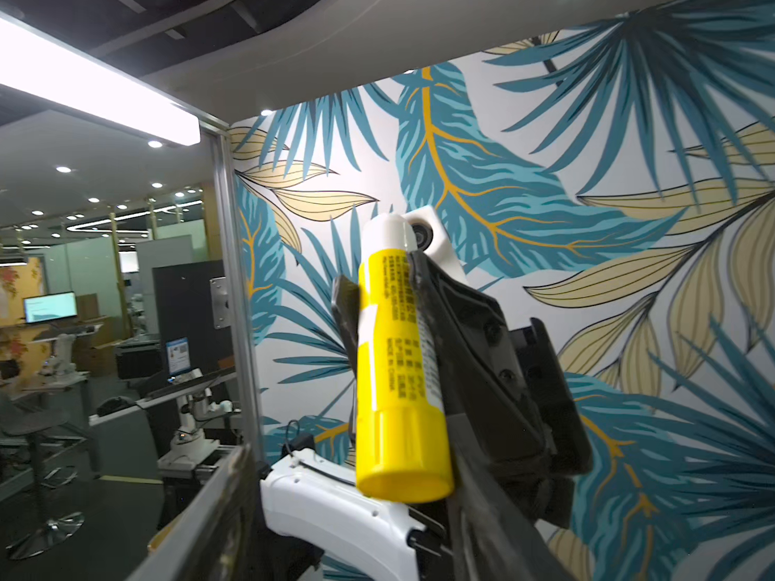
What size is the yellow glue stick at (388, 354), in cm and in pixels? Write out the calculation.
True span ≈ 9.0 cm
Endpoints: (371, 219), (407, 502)
Span in the image = √((407 − 371)² + (502 − 219)²) = 285 px
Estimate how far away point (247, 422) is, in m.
0.728
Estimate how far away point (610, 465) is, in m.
0.559
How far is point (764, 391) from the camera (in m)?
0.498
